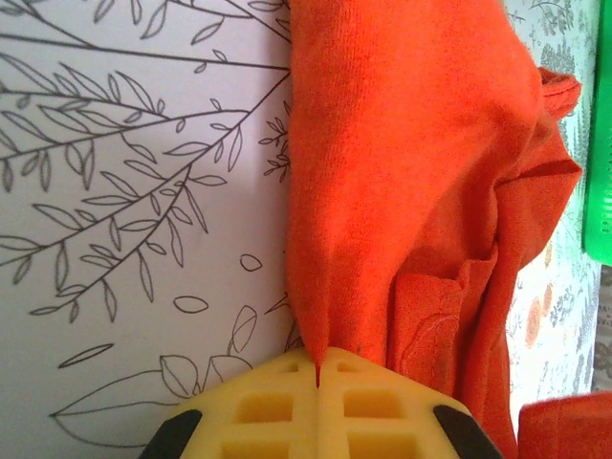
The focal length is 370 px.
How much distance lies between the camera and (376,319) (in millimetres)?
102

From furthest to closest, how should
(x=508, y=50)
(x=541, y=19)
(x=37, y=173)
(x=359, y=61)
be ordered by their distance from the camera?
(x=541, y=19) → (x=508, y=50) → (x=359, y=61) → (x=37, y=173)

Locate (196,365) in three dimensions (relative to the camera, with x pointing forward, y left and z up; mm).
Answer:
(74, 23, -27)

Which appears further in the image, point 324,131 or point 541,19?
point 541,19

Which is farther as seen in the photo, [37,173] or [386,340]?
[386,340]

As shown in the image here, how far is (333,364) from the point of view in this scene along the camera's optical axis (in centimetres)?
8.1

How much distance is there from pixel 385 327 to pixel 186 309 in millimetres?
59

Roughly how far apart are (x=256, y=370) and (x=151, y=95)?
0.057m

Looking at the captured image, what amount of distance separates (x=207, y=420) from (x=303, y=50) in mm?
72

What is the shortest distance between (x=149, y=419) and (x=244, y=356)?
0.072 feet

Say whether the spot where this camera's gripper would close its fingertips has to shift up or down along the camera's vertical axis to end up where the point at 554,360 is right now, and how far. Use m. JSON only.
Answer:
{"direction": "down", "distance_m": 0.083}

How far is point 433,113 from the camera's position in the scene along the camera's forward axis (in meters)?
0.100

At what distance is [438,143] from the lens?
10.6 centimetres

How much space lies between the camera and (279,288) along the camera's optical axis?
88 mm

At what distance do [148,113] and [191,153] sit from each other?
1.0 centimetres

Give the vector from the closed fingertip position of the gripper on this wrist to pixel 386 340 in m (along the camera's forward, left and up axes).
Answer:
(0.015, -0.021, 0.002)

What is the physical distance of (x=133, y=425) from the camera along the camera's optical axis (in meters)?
0.066

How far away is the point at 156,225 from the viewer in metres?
0.066

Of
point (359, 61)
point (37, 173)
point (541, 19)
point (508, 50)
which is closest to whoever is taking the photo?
point (37, 173)

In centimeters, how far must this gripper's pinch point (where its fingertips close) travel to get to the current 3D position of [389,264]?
3.2

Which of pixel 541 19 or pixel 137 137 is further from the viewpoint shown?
pixel 541 19

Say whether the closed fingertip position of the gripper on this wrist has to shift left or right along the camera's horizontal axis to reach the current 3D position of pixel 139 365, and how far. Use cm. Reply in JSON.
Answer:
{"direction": "left", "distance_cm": 3.2}

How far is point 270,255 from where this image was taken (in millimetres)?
85

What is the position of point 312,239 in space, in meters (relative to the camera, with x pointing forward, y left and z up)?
(0.080, -0.001, -0.002)

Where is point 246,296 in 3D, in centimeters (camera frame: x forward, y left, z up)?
(8.1, 1.4, -1.5)

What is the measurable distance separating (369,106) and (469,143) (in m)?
0.053

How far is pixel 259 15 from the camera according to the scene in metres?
0.078
